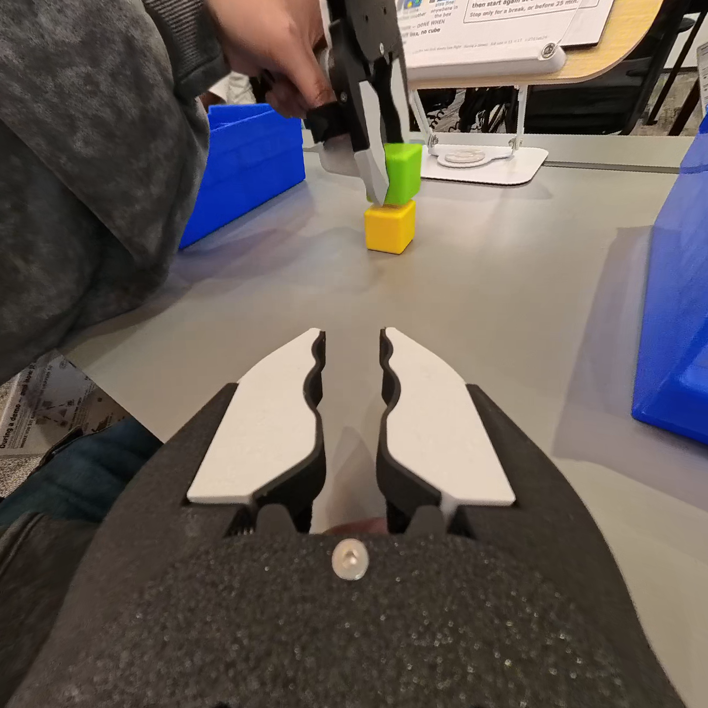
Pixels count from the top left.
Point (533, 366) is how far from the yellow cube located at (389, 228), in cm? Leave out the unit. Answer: 18.7
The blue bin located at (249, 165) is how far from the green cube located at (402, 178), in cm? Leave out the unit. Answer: 26.0
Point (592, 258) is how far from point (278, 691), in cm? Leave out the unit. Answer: 35.5
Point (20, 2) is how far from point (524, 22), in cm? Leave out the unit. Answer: 41.5
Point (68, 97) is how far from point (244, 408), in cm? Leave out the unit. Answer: 22.9
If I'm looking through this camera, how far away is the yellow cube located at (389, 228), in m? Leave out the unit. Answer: 0.298
